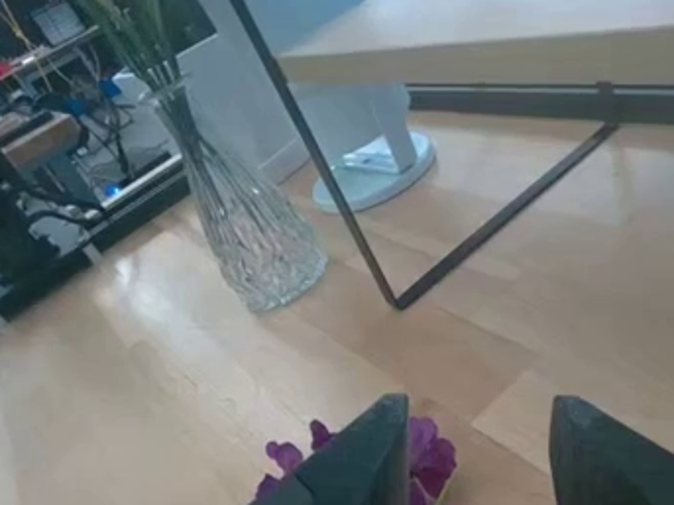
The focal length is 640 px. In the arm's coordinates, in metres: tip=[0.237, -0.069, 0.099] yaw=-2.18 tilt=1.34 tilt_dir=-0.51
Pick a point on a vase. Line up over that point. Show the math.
Vase: pixel (262, 240)
Where the gripper would land: below the picture
Gap right in the picture: about -0.146 m
Gap up in the picture: about 0.287 m
Picture right, in the arm's axes = (cos(yaw), sin(yaw)) = (cos(-2.18), sin(-2.18)) = (-0.572, -0.820)
Picture up, in the arm's axes = (-sin(yaw), cos(yaw)) = (0.820, -0.572)
Move = gap right * picture right + gap up * picture up = -0.146 * (-0.572, -0.820) + 0.287 * (0.820, -0.572) = (0.319, -0.044) m
Goal = tip + move = (0.237, -0.069) + (0.319, -0.044) = (0.556, -0.113) m
Distance to move = sqrt(0.319^2 + (-0.044)^2) = 0.322 m
Lined up before the move (within 0.02 m)? 0.322 >= 0.02, so no
